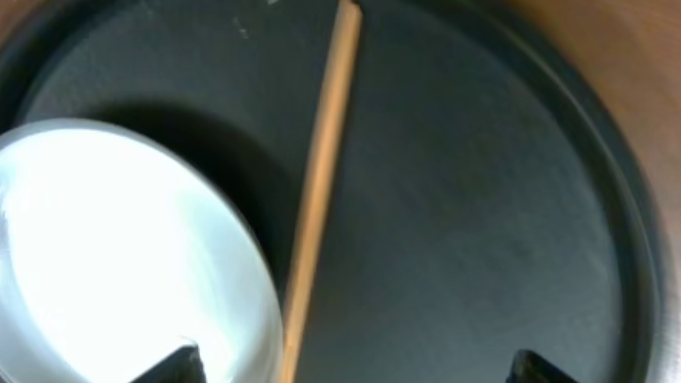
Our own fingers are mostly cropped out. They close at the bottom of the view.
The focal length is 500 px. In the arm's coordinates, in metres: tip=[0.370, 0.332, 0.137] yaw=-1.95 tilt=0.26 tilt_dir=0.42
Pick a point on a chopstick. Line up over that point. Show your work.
Chopstick: pixel (334, 97)
Spot straight below the gripper: (414, 191)
Gap right in the image: about -0.036 m
Gap up in the image: about 0.043 m
Image right, in the arm's axes = (cos(yaw), sin(yaw)) = (cos(-1.95), sin(-1.95)) = (-0.370, -0.929)
Image up, in the arm's axes = (-sin(yaw), cos(yaw)) = (0.929, -0.370)
Move = gap right * image right + gap up * image up = -0.036 * (-0.370, -0.929) + 0.043 * (0.929, -0.370) = (0.053, 0.018) m
New position = tip + move = (0.370, 0.332) + (0.053, 0.018) = (0.423, 0.350) m
Length of the move = sqrt(0.053^2 + 0.018^2) = 0.056 m
Already lined up (within 0.02 m)? 0.056 >= 0.02, so no
